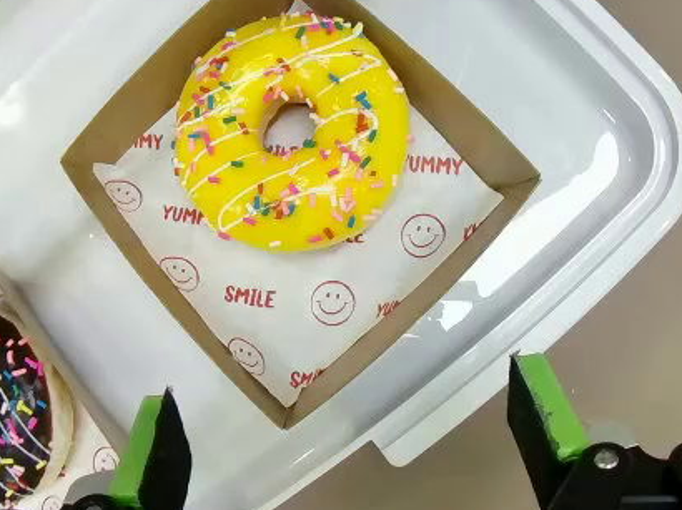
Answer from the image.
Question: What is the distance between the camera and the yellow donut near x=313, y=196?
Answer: Roughly 0.212 metres.

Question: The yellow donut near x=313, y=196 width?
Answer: Somewhere near 0.087 metres.

